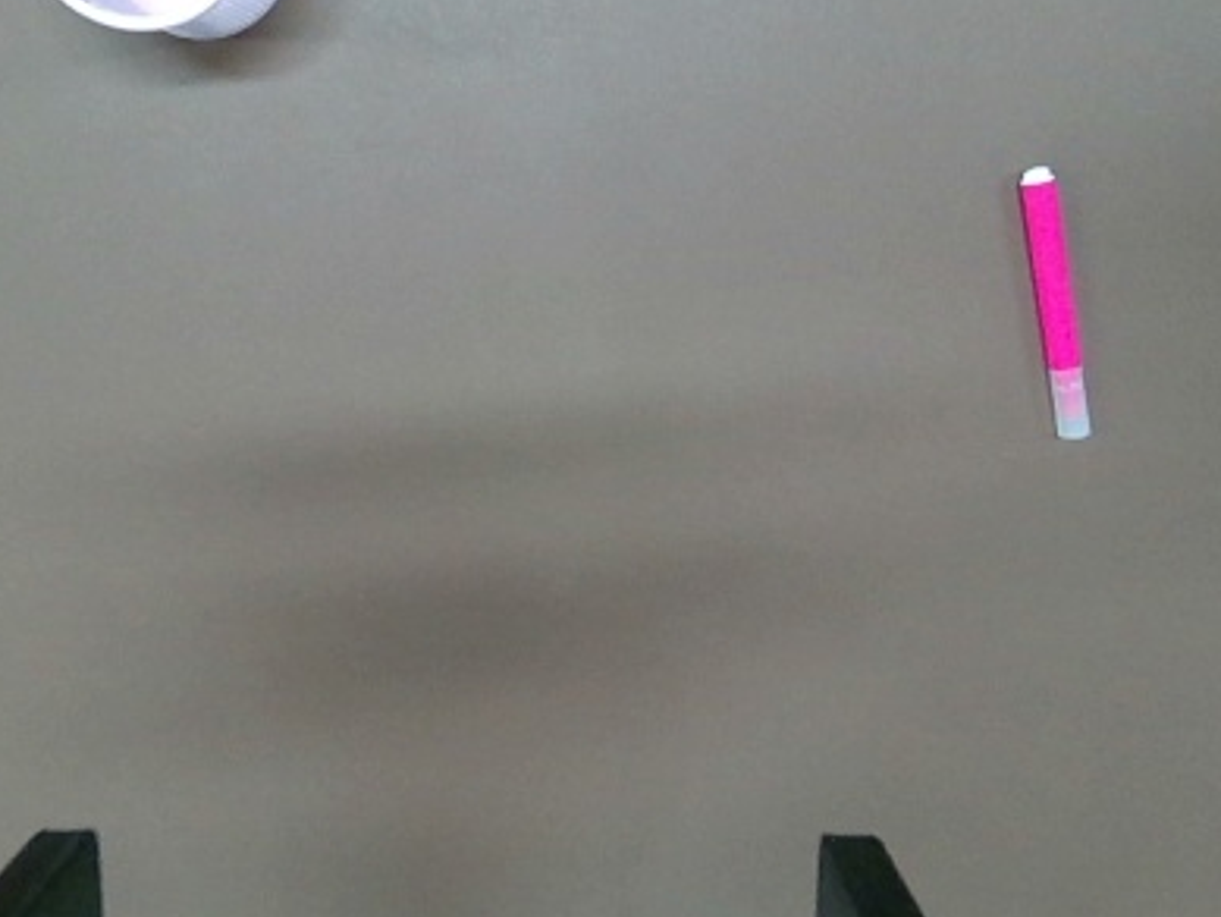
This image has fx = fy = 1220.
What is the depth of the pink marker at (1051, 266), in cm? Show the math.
True span ≈ 13.4 cm
Opposite edges: (1036, 167), (1077, 437)
Span in the image = sqrt((1077 - 1036)^2 + (437 - 167)^2) = 273 px
Distance = focal length * true span / span in the image = 1220 * 13.4 / 273 = 59.9 cm
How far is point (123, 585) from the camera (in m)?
0.60
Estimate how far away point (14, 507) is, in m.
0.59
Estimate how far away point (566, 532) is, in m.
0.60
